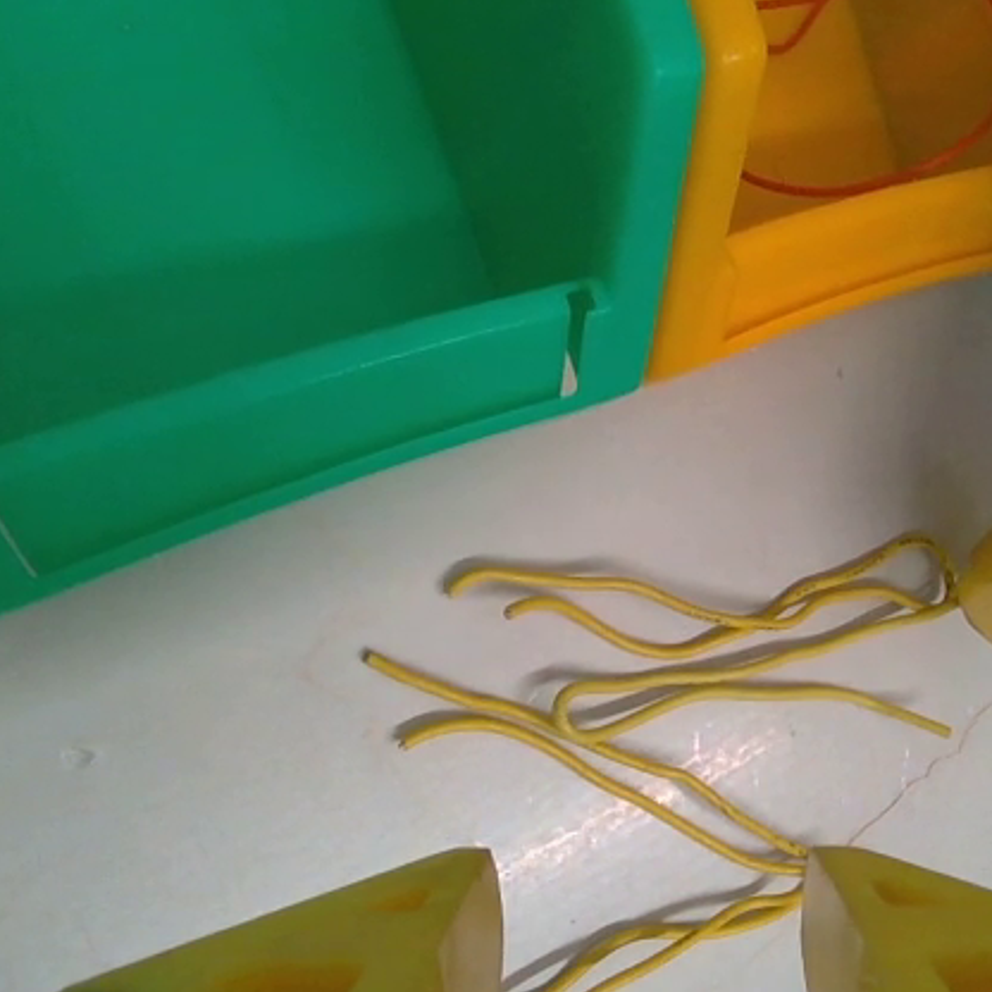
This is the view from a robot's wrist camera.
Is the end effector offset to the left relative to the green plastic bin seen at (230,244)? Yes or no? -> No
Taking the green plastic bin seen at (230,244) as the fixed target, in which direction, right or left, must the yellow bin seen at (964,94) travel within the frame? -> Left
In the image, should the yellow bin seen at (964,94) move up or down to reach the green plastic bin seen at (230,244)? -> Down
